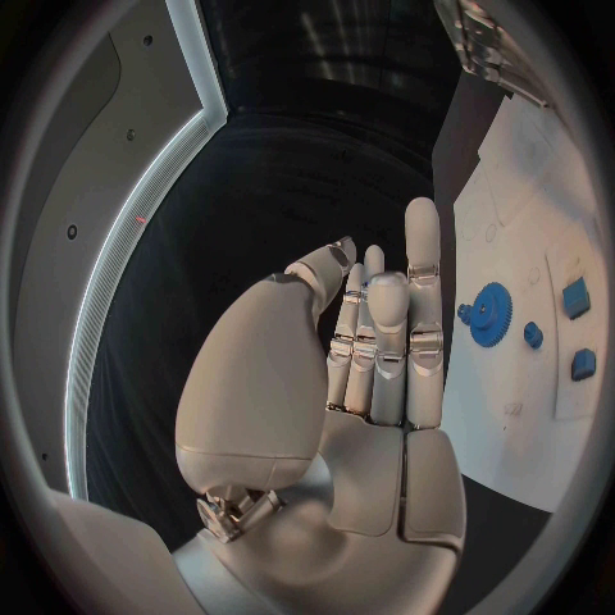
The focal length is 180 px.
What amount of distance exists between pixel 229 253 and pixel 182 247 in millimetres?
330

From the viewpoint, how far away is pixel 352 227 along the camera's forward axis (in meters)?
0.68

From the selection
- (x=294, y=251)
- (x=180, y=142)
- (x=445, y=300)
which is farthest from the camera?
(x=180, y=142)

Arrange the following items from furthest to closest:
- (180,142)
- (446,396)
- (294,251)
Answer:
1. (180,142)
2. (294,251)
3. (446,396)

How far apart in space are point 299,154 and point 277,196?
0.29 metres

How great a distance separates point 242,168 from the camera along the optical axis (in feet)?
2.84

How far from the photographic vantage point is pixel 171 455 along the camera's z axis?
1.632 ft

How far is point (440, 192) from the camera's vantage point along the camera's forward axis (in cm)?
34.1

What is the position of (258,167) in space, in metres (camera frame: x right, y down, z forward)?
(-0.294, -0.646, 0.849)

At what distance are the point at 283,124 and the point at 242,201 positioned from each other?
25.13 inches

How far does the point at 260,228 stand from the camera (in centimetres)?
72.8

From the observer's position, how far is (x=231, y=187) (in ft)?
2.73

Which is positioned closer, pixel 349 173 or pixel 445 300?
pixel 445 300

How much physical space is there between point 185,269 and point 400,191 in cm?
110.5

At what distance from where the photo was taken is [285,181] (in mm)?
792

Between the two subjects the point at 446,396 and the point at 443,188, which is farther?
the point at 443,188

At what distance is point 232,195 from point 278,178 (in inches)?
10.22

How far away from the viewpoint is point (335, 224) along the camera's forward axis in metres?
0.69

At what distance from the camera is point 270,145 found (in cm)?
89.7

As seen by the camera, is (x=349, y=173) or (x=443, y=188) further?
(x=349, y=173)

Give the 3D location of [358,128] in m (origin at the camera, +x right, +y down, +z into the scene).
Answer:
(0.315, -0.941, 0.884)

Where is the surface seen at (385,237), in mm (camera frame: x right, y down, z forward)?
(310, -235, 660)

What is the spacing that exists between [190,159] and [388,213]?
4.972 feet
